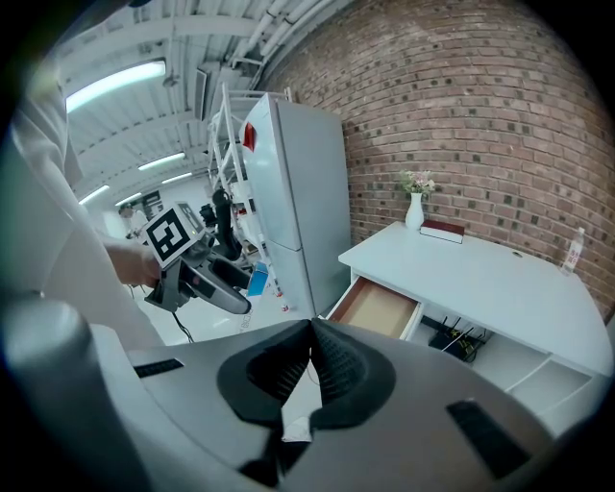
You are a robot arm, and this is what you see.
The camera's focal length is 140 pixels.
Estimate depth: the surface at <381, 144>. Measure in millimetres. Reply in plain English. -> Measured from the camera, the surface at <381, 144> is 812 millimetres away.
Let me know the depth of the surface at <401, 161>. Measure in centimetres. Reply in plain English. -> Relative to the camera, the surface at <401, 161> sits at a depth of 77.2 centimetres.
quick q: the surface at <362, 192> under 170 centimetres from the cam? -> yes
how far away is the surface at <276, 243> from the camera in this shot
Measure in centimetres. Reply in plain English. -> In camera coordinates, the surface at <276, 243> has a depth of 110.2 centimetres.
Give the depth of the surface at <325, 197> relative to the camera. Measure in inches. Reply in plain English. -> From where the picture was taken, the surface at <325, 197> is about 37.6 inches away.
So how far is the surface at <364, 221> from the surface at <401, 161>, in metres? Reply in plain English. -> The vector from the surface at <364, 221> to the surface at <401, 161> has a length of 0.534 metres.
